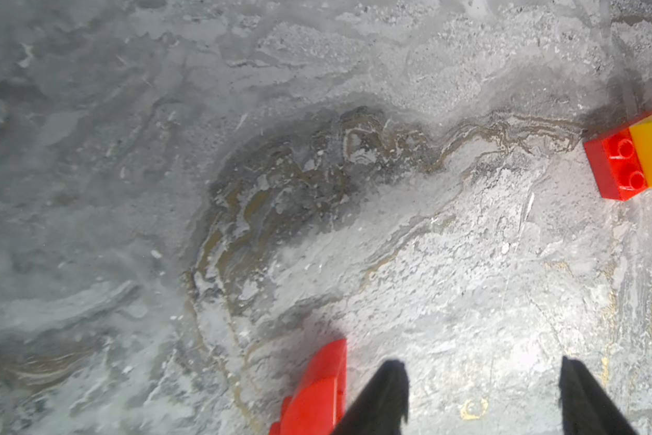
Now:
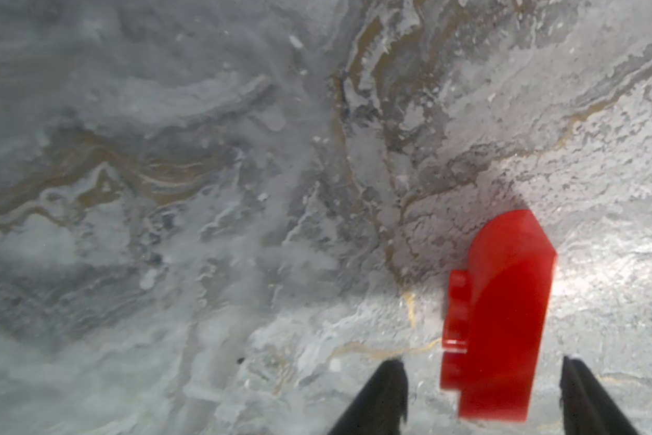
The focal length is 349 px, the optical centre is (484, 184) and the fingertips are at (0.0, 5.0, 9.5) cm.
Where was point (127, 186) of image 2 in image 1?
[4, 384]
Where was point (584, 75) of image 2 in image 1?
[371, 242]
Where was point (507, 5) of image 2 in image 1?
[310, 209]
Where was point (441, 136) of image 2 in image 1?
[272, 299]
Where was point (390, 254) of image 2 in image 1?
[238, 393]
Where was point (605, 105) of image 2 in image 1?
[389, 258]
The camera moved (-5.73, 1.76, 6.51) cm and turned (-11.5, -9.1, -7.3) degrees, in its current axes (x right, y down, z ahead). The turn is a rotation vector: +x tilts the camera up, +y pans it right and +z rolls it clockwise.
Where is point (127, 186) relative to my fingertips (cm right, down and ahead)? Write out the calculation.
Match in image 1: (4, 384)
Lens distortion: small, but non-square pixels can throw off triangulation
Depth ~ 10.3 cm
Right of the camera = (x - centre x) * depth / focal length = (127 - 484) * 10.3 / 349 = -10.5 cm
Down from the camera = (y - centre y) * depth / focal length = (186 - 184) * 10.3 / 349 = 0.1 cm
Offset = (right, down, depth) - fingertips = (-10.5, 0.1, 10.3) - (0.0, 5.0, 9.5) = (-10.5, -4.9, 0.8) cm
Is that point where the fingertips would close? no
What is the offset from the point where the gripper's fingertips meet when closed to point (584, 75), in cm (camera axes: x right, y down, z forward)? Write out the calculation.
Match in image 1: (371, 242)
Lens distortion: small
Without the rotation = (371, 242) rotated by (11.5, 9.1, 7.3) degrees = (429, 160)
Parallax in x = 429 - 584 = -155 px
Pixels from centre = 429 - 484 = -55 px
Depth = (focal length * move right - pixels from centre * move ahead) / parallax = (349 * (-5.73) - (-55) * 6.51) / (-155) = (-1999.77 - (-358.05)) / (-155) = -1641.72 / (-155) = 10.6 cm
Right of the camera ~ 3.0 cm
Down from the camera ~ -3.1 cm
Offset = (right, down, depth) - fingertips = (3.0, -3.1, 10.6) - (0.0, 5.0, 9.5) = (3.0, -8.1, 1.1) cm
Is that point where the fingertips would close? no
